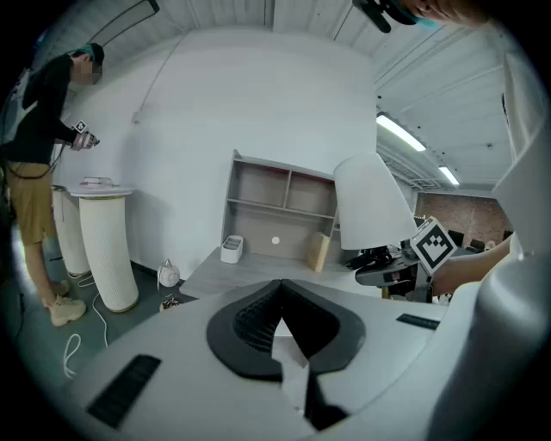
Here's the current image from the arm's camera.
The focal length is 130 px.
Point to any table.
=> (x=250, y=271)
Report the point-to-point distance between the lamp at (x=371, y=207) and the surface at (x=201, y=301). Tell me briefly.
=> Around 28.0 centimetres.
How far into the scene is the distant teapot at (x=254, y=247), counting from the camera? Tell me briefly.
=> This photo doesn't show any distant teapot.
